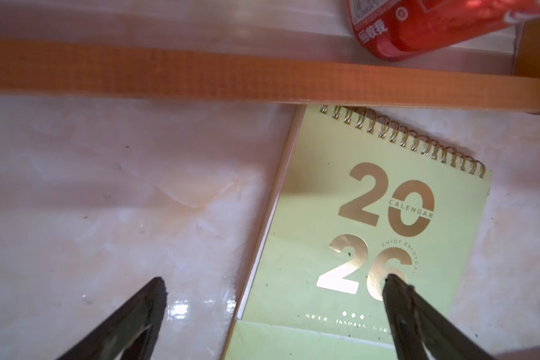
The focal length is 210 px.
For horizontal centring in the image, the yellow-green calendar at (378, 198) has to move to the left.
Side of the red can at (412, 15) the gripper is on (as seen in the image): left
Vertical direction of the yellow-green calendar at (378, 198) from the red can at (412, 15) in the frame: down
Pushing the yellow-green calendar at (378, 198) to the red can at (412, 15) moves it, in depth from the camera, closer
